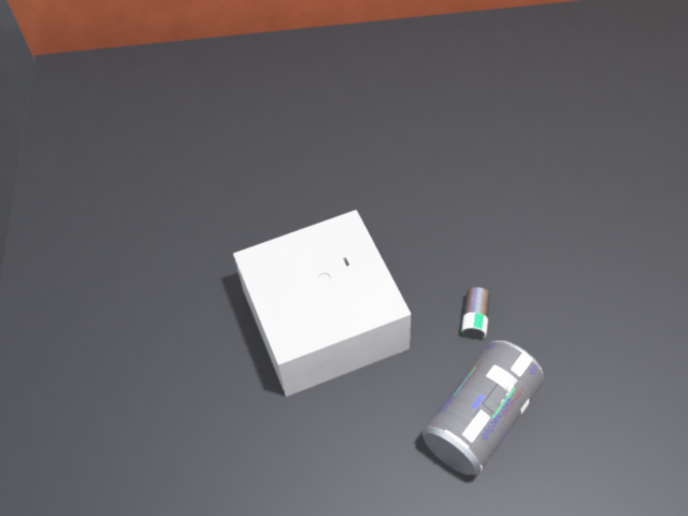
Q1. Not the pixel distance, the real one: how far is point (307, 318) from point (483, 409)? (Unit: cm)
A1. Approximately 19.2 centimeters.

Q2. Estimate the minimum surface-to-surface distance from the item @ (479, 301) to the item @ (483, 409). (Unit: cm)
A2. Approximately 2.6 centimeters.

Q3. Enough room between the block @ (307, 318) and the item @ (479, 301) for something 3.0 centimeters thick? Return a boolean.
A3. True

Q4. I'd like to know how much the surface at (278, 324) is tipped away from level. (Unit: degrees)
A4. Approximately 0°.

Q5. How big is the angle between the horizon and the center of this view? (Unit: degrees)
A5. Approximately 56°.

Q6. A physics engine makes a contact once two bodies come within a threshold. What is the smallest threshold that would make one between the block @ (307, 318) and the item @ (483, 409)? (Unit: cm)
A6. Approximately 7.2 centimeters.

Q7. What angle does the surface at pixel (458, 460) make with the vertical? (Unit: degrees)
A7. Approximately 0°.

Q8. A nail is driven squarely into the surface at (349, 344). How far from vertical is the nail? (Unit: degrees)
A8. Approximately 90°.

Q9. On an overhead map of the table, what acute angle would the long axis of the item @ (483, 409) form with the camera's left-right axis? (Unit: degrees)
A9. Approximately 52°.

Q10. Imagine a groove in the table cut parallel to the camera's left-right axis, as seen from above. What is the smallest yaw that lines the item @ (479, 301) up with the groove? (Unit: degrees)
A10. Approximately 79°.

